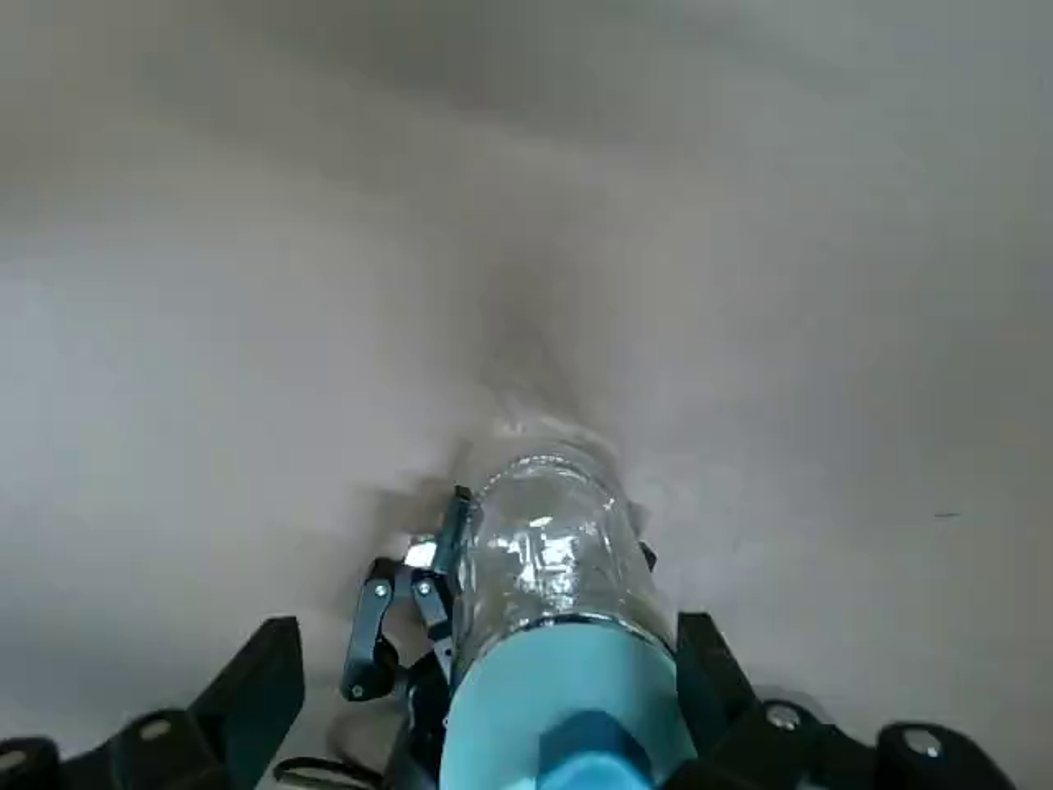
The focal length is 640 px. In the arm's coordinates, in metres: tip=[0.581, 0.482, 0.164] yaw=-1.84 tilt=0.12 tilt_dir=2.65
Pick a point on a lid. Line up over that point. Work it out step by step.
Lid: at (560, 710)
Spot straight below the gripper: (520, 436)
Error right in the image ≈ 0.016 m
Error up in the image ≈ -0.008 m
Image right, in the arm's axes = (cos(yaw), sin(yaw)) = (cos(-1.84), sin(-1.84)) = (-0.266, -0.964)
Image up, in the arm's axes = (-sin(yaw), cos(yaw)) = (0.964, -0.266)
Move = error right · image right + error up · image up = 0.016 · (-0.266, -0.964) + (-0.008) · (0.964, -0.266) = (-0.012, -0.013) m
New position = tip + move = (0.581, 0.482) + (-0.012, -0.013) = (0.569, 0.469) m
Distance to move = √((-0.012)² + (-0.013)²) = 0.018 m
Lined up to begin with (within 0.02 m)? 0.018 < 0.02, so yes
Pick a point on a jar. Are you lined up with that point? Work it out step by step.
Jar: at (543, 552)
Spot straight below the gripper: (520, 436)
Error right in the image ≈ 0.011 m
Error up in the image ≈ -0.003 m
Image right, in the arm's axes = (cos(yaw), sin(yaw)) = (cos(-1.84), sin(-1.84)) = (-0.266, -0.964)
Image up, in the arm's axes = (-sin(yaw), cos(yaw)) = (0.964, -0.266)
Move = error right · image right + error up · image up = 0.011 · (-0.266, -0.964) + (-0.003) · (0.964, -0.266) = (-0.006, -0.010) m
New position = tip + move = (0.581, 0.482) + (-0.006, -0.010) = (0.575, 0.472) m
Distance to move = √((-0.006)² + (-0.010)²) = 0.012 m
Lined up (within 0.02 m)? 0.012 < 0.02, so yes
